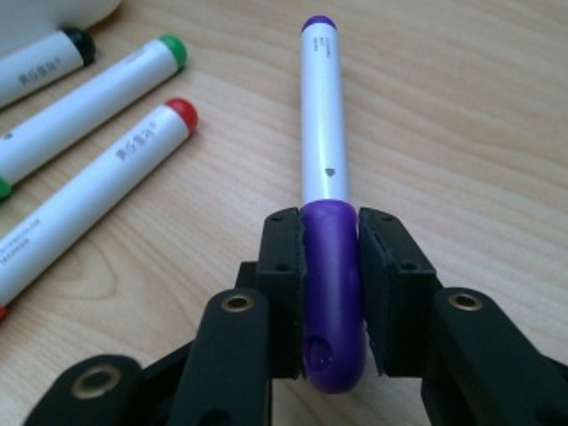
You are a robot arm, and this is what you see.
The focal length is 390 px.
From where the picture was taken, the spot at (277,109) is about 16.3 centimeters away.
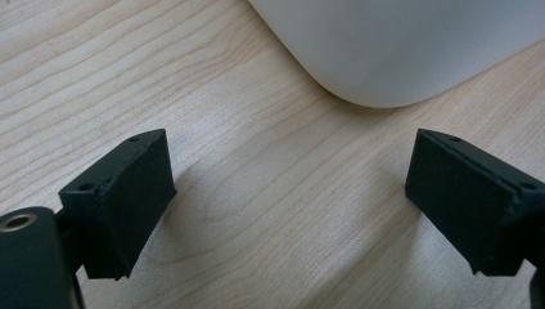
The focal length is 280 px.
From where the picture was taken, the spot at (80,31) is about 14.4 centimeters away.
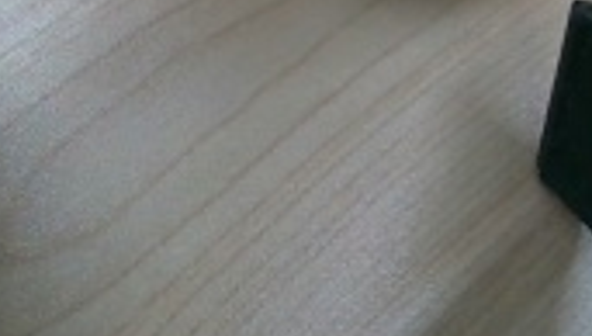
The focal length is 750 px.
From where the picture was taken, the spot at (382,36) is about 14.1 centimeters away.
